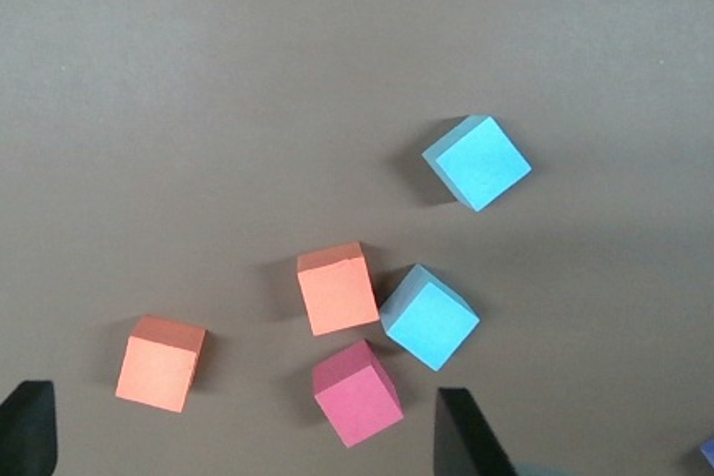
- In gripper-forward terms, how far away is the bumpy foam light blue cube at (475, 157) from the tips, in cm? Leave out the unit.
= 38.6
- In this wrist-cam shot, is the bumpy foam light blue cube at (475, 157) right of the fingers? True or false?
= True
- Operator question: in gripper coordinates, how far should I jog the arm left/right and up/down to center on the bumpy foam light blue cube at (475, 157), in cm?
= 16.9 to the right and 4.5 up
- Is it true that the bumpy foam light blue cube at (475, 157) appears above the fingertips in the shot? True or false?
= True
